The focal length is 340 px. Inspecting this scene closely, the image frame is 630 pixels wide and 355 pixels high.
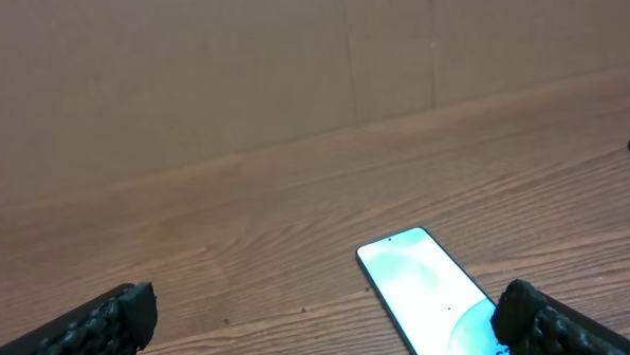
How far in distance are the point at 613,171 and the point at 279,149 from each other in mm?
451

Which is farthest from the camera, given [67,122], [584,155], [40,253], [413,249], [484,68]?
[484,68]

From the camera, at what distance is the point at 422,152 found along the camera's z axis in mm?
493

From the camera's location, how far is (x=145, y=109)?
55.1 centimetres

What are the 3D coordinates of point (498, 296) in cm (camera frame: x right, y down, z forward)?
(14.7, 9.6, 27.3)

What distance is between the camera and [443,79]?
60.6 centimetres

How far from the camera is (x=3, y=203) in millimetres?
583

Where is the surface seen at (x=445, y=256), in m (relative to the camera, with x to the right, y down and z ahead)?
(0.117, 0.071, 0.307)

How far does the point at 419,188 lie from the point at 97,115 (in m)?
0.502

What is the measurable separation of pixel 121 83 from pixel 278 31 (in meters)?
0.257

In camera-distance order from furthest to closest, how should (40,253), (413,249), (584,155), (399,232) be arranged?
(40,253)
(584,155)
(399,232)
(413,249)

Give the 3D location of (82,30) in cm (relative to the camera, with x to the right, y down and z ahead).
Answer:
(-33.3, -21.2, 49.0)

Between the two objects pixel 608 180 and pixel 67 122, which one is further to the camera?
pixel 67 122

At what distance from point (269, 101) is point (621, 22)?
0.637 meters

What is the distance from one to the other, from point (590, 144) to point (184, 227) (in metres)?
0.528

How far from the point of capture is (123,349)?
82mm

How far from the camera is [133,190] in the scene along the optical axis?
0.561 meters

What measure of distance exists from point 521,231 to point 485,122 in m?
0.261

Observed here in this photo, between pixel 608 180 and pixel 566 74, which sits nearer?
pixel 608 180

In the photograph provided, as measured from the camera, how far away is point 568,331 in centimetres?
7.0

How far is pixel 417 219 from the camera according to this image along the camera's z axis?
37.2cm

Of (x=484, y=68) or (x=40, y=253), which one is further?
(x=484, y=68)

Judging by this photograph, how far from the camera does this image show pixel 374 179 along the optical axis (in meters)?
0.455
